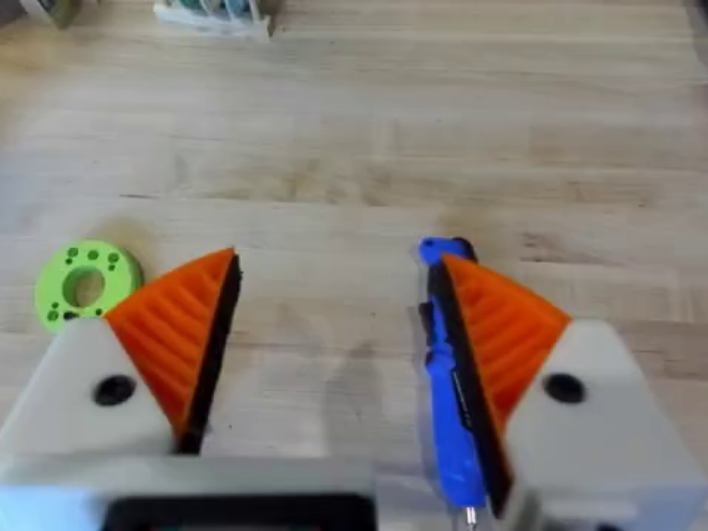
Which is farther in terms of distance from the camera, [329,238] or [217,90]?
[217,90]

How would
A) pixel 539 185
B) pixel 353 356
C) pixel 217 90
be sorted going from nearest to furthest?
pixel 353 356 → pixel 539 185 → pixel 217 90

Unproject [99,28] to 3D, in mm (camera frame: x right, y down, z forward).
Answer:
(-275, -256, 567)

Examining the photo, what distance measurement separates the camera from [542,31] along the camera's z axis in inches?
21.47

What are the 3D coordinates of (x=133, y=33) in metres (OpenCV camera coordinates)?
(-0.236, -0.249, 0.563)

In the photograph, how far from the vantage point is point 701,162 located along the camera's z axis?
1.626 feet

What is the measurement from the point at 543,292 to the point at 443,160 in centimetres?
14.9

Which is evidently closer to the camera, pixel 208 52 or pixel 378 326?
pixel 378 326

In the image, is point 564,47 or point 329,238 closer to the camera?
point 329,238

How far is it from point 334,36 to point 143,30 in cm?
20.5

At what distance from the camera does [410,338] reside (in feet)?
1.490

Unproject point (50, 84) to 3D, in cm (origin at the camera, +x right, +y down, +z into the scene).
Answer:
(-31.7, -18.9, 54.7)

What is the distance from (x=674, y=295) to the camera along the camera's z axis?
0.460 meters

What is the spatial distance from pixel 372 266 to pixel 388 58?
0.721 ft

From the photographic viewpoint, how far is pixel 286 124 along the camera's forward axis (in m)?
0.521

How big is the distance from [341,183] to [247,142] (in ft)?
0.337

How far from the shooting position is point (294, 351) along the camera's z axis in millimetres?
454

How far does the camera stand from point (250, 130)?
0.521m

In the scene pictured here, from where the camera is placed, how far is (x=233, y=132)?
0.521 meters

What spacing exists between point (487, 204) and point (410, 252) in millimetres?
83

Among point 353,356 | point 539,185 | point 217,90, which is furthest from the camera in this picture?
point 217,90

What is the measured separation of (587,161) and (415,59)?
19.1cm

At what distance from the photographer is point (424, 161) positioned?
1.656 ft
